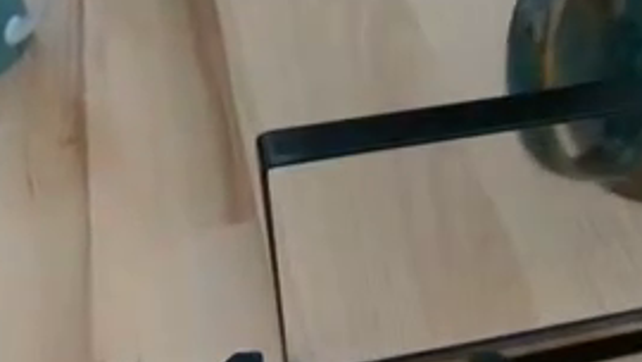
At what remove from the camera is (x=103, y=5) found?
1.658 ft

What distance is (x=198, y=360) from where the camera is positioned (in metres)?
0.353

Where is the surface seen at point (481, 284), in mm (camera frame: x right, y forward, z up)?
(67, 323, -44)

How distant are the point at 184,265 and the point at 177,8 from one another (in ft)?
0.634

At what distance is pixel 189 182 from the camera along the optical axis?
41.7 centimetres

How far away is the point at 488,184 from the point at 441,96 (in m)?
0.058

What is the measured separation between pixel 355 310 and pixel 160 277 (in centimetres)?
11.4

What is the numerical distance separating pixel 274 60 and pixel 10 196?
0.521ft

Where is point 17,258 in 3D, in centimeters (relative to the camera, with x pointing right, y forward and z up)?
(-15.5, 38.9, -4.0)

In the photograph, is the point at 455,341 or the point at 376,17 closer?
the point at 455,341

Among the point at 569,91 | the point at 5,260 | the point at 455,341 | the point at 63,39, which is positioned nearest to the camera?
the point at 569,91

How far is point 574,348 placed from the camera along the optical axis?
344 millimetres

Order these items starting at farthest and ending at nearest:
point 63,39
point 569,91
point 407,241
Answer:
point 63,39
point 407,241
point 569,91

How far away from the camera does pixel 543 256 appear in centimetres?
33.2

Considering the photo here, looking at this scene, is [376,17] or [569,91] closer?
[569,91]

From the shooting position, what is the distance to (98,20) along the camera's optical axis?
0.496 metres

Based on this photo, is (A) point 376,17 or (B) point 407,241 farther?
(A) point 376,17

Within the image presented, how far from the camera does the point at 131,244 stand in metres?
0.393

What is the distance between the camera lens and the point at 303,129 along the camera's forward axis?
0.195 meters

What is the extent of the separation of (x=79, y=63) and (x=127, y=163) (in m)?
0.088

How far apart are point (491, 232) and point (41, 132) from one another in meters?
0.259

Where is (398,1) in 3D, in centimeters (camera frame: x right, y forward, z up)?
(4.2, 43.5, 9.7)

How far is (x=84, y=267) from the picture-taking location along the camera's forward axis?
385 mm
